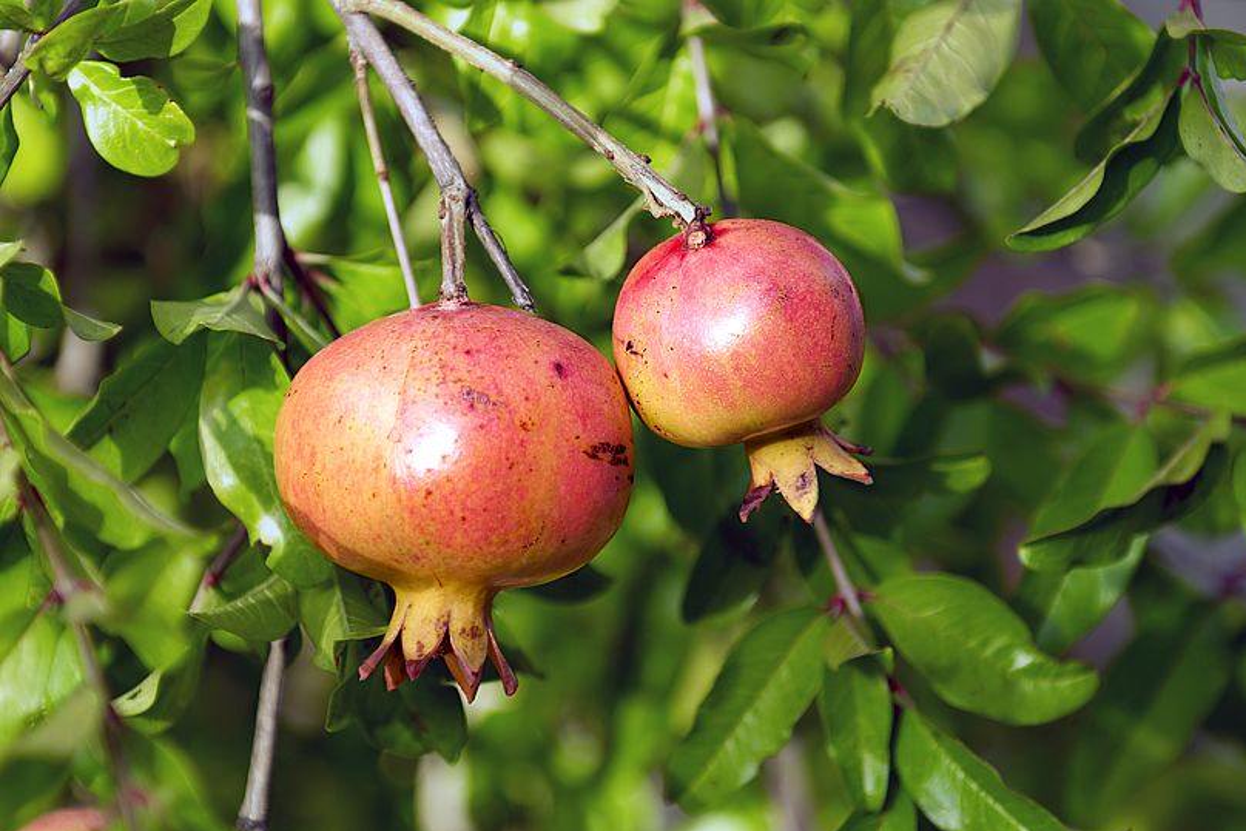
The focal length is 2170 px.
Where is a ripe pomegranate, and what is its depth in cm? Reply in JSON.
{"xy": [454, 469], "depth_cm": 45.0}
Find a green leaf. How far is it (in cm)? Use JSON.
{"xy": [252, 449], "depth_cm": 51.6}
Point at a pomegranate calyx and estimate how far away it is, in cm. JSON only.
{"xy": [440, 637], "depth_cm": 47.6}
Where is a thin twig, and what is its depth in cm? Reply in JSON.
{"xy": [440, 170], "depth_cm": 48.6}
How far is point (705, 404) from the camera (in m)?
0.480
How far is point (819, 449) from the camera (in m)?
0.511
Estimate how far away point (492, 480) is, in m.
0.452
